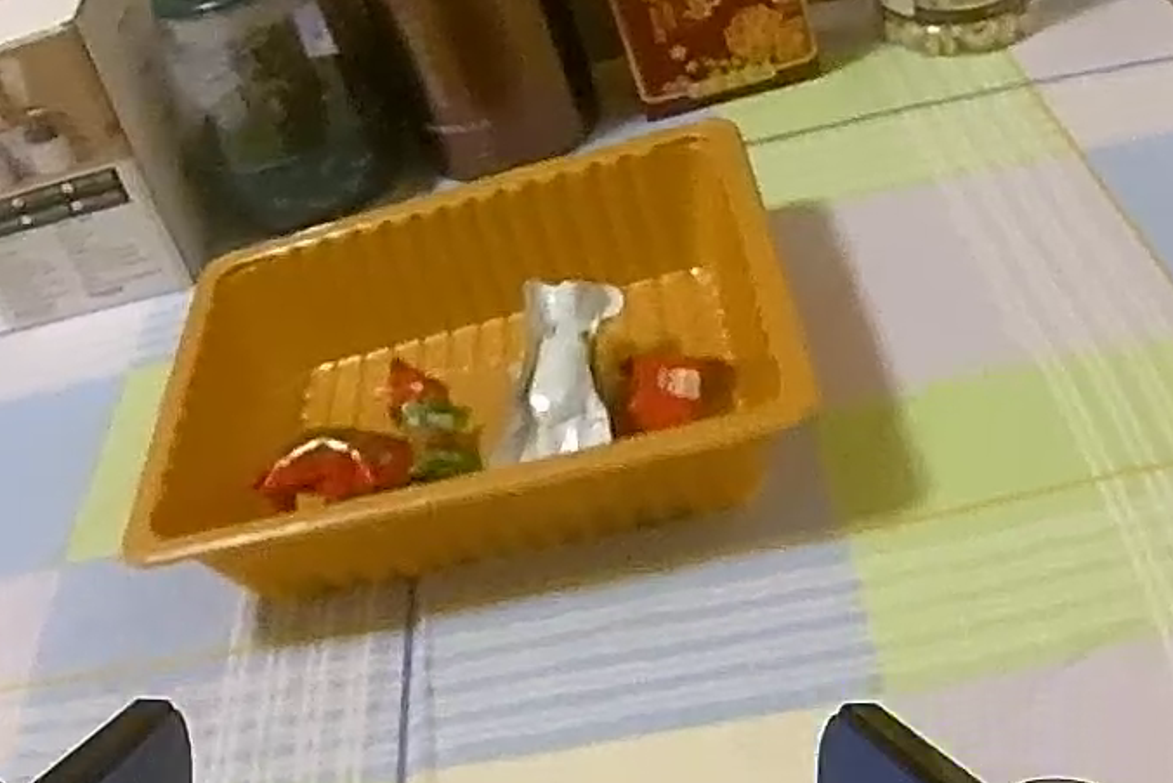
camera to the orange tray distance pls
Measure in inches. 25.2 inches
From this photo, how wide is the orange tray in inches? 10.5 inches
